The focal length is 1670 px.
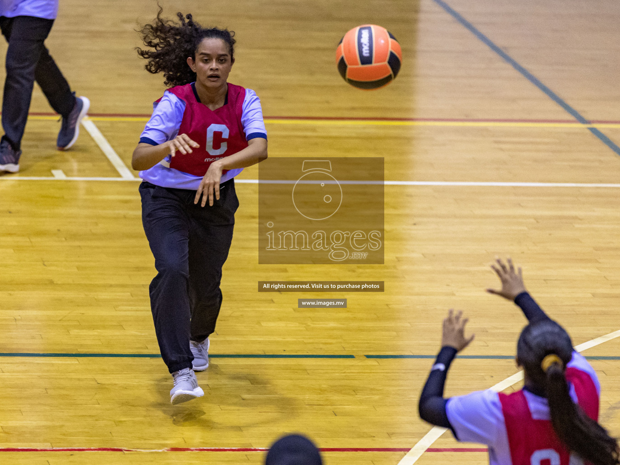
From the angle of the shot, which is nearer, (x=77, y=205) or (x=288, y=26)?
(x=77, y=205)

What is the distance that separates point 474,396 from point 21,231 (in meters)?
7.42

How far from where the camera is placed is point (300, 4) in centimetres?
2710

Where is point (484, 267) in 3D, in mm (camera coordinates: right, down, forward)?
(1211, 244, 11523)

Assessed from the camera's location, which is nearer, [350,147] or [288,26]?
[350,147]

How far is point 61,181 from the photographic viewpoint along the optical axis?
44.9 ft

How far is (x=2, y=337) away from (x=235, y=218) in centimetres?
357

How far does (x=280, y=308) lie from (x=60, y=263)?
5.46ft

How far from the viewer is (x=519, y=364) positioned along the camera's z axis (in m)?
4.81

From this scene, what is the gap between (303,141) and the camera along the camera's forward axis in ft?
51.1

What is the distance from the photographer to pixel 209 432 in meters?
7.86

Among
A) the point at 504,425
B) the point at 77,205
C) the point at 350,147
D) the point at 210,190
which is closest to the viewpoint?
the point at 504,425

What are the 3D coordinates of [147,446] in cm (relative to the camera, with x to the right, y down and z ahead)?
(-74, 98, 762)

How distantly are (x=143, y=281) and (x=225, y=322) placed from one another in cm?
102

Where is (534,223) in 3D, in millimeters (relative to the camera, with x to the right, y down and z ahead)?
(1734, -68, 12832)

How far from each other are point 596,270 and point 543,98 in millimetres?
7535

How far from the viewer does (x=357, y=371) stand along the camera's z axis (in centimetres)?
905

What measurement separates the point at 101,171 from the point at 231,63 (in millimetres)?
6252

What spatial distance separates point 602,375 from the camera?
29.6ft

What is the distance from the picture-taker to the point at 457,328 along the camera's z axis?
17.4ft

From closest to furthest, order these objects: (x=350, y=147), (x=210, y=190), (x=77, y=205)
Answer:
(x=210, y=190) < (x=77, y=205) < (x=350, y=147)

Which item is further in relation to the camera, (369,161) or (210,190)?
(369,161)

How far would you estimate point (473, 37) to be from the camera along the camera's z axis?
24047mm
